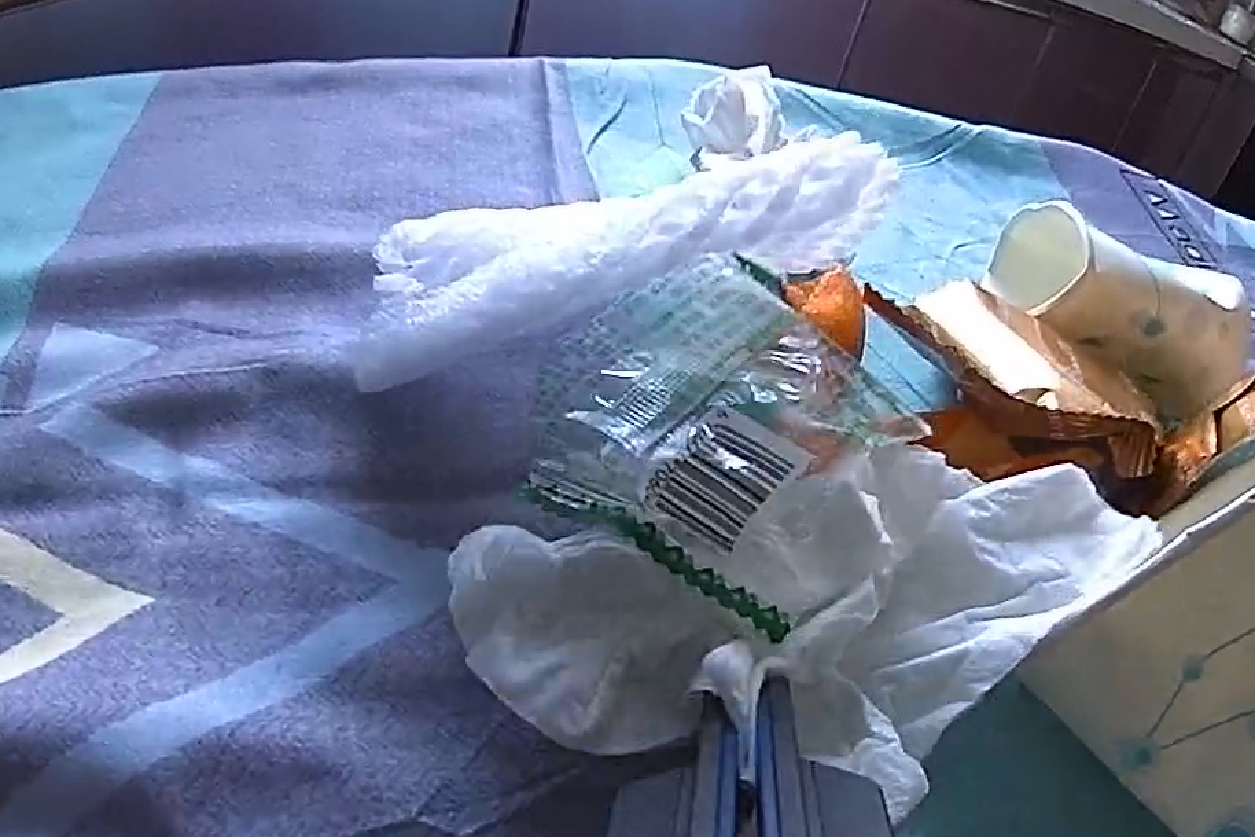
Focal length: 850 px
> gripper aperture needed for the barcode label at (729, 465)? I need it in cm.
~1.5 centimeters
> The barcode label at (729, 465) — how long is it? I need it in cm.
~2.2 centimeters
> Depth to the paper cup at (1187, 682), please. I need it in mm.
~133 millimeters
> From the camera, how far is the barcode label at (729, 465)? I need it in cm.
~13.1 centimeters
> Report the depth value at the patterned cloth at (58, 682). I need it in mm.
~105 millimeters
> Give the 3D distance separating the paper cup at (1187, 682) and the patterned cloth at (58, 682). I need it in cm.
~19.6 centimeters
